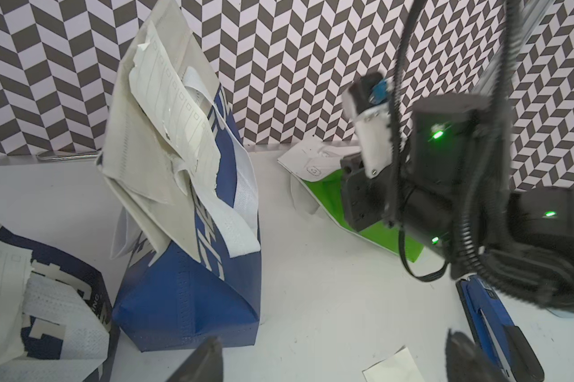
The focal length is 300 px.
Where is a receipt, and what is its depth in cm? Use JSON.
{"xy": [160, 93], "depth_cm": 19.6}
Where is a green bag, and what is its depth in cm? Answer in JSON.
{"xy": [322, 191], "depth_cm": 52.3}
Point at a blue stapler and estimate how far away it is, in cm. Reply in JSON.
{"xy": [498, 336], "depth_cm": 40.1}
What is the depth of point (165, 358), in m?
0.304
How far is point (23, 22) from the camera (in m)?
0.340
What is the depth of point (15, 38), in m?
0.346
